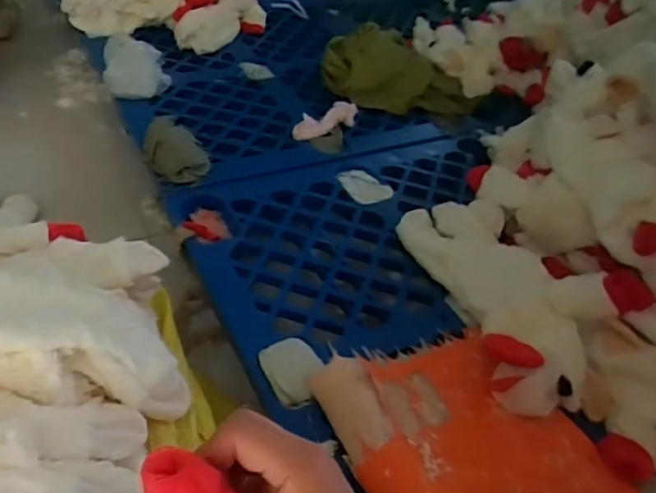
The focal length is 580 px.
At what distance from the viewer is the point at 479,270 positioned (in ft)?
3.99

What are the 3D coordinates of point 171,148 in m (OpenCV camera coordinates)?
(-0.389, -0.245, 1.435)

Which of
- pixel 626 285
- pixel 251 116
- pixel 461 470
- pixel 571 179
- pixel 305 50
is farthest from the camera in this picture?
pixel 305 50

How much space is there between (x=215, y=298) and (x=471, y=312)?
0.52 metres

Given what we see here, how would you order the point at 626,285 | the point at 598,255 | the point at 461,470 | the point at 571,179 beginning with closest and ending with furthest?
the point at 461,470
the point at 626,285
the point at 598,255
the point at 571,179

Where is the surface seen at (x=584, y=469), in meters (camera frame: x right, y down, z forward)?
(0.409, 0.356, 0.927)

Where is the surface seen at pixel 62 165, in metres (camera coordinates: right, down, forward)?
(-0.769, -0.235, 1.669)

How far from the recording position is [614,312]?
1082 mm

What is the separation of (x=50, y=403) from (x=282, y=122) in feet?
3.76

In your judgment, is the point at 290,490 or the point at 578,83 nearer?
the point at 290,490

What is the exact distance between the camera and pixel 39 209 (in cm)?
149.3

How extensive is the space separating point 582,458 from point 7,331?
34.00 inches

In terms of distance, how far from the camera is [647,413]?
97.5cm

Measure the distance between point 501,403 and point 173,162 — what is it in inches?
36.44

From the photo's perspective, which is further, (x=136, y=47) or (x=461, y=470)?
(x=136, y=47)

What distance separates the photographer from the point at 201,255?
123.4 centimetres

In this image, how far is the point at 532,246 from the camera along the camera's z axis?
1366mm

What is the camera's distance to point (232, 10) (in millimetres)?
2235

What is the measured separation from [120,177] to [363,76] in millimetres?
807

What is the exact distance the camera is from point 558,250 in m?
1.33

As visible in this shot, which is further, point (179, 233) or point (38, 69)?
point (38, 69)

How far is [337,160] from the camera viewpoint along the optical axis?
1595 millimetres

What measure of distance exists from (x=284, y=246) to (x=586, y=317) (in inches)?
25.31
